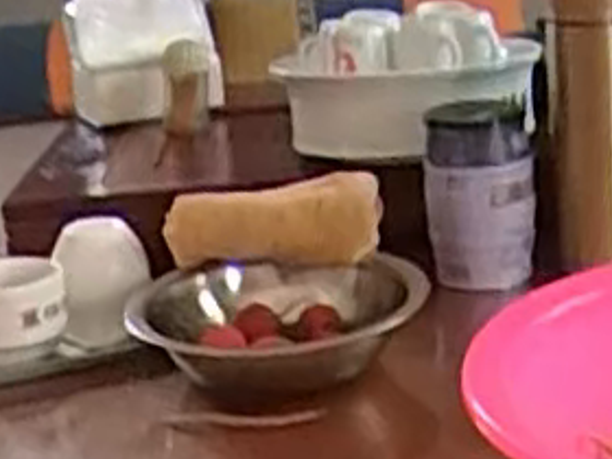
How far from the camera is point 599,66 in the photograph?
3.443ft

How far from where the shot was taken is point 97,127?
1.419 metres

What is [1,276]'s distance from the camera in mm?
951

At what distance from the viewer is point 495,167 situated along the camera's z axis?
3.353 feet

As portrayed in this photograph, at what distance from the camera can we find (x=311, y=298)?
38.30 inches

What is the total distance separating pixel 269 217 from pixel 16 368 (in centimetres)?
20.5

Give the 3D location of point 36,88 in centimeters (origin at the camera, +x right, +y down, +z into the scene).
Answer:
(-46.1, -24.1, 235.9)

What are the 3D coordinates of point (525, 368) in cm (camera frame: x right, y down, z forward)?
(10.8, 6.8, 67.1)

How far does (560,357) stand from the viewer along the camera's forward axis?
2.288 feet

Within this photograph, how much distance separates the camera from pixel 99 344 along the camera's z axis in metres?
0.993

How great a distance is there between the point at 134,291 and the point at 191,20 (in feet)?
1.763

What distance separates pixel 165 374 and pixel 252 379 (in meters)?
0.085

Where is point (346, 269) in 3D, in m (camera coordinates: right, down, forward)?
(0.029, 0.029, 0.968)

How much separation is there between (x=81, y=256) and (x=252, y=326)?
160mm

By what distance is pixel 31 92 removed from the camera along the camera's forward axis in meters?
2.362

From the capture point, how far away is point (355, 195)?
3.196 ft

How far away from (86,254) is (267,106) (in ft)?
1.598

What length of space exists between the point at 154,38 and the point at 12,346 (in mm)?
520
